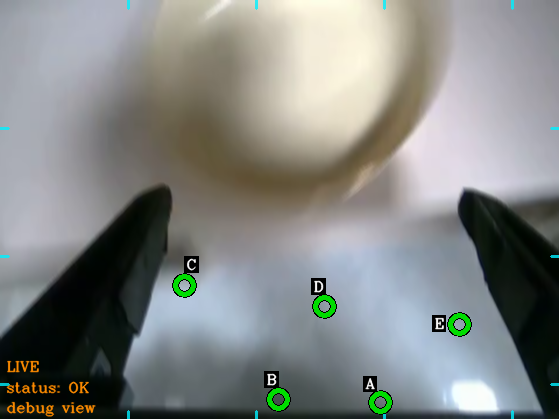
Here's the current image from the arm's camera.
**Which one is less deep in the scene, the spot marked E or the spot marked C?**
the spot marked E

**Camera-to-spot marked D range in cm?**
59.8 cm

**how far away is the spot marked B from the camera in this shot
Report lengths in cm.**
59.7 cm

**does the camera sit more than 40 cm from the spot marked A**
yes

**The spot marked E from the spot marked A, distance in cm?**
16.3 cm

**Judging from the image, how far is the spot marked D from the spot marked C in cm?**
23.5 cm

